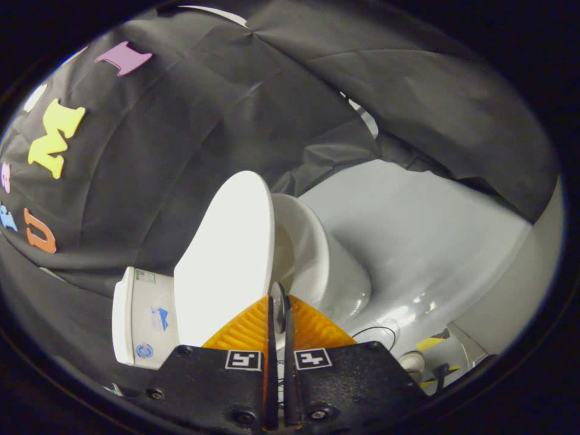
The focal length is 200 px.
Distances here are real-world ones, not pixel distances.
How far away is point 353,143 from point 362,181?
0.210 metres

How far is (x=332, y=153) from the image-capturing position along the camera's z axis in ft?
2.801

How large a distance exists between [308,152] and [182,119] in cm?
62.2

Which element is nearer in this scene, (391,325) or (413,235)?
(391,325)

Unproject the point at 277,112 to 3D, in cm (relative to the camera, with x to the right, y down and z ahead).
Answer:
(-4.6, -52.0, 72.6)

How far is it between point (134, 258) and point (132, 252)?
0.063m

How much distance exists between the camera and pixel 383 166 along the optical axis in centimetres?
72.9

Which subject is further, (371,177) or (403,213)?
(371,177)

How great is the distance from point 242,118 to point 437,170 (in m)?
0.808

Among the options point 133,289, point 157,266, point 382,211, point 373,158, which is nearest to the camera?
point 133,289

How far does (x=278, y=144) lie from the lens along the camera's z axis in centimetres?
87.9

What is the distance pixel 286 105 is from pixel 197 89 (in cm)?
38.8

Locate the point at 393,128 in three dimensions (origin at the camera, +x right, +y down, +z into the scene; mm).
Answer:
(322, -311, 476)

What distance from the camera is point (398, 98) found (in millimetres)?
345

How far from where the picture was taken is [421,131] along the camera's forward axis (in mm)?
381

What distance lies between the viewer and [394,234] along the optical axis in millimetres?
564

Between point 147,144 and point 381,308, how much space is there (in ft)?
3.639

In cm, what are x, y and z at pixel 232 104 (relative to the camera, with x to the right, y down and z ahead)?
(-23.5, -55.2, 66.7)

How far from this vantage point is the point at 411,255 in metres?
0.489

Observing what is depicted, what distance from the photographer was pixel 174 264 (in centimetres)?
111.6

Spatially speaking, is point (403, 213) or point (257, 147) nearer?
point (403, 213)

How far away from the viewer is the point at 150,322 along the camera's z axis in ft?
1.083

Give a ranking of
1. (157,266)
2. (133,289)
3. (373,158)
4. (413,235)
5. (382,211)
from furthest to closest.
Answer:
(157,266) > (373,158) > (382,211) > (413,235) > (133,289)
